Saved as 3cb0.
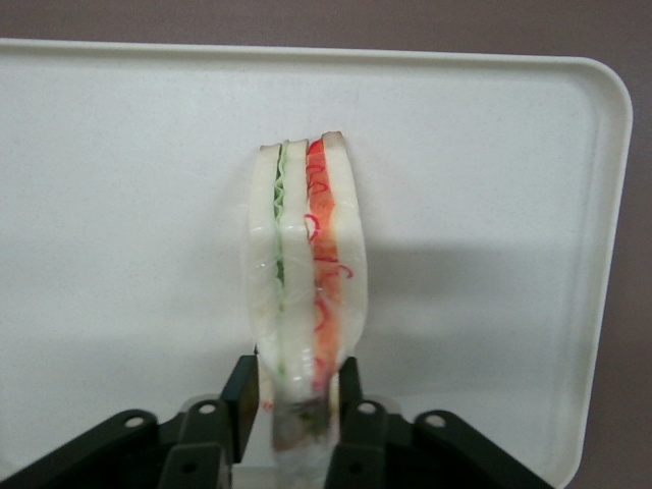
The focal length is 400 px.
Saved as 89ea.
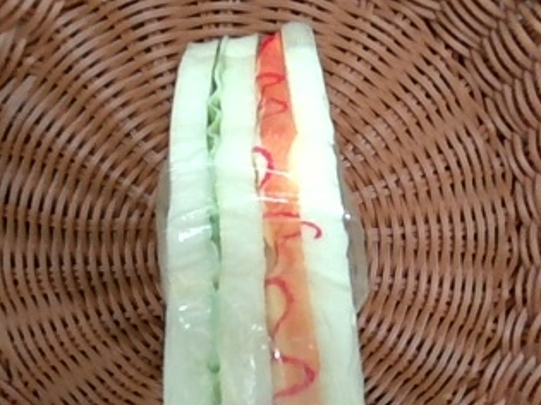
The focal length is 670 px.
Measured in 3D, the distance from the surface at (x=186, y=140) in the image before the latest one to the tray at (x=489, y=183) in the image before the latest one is 16.8 cm.
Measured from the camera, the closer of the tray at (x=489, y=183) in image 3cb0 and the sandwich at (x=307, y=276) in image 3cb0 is the sandwich.
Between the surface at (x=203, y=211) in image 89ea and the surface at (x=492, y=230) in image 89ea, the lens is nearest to the surface at (x=203, y=211) in image 89ea.
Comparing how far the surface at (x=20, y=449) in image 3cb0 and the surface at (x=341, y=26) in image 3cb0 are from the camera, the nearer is the surface at (x=341, y=26) in image 3cb0.
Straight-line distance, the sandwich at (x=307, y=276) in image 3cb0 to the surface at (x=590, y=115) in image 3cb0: 18.4 cm.
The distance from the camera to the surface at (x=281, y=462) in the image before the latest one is 14.7 cm.
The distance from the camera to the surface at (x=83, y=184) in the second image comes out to 26.2 cm.
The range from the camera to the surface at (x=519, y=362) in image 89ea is 25.3 cm.
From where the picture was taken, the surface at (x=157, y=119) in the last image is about 26.1 cm away.
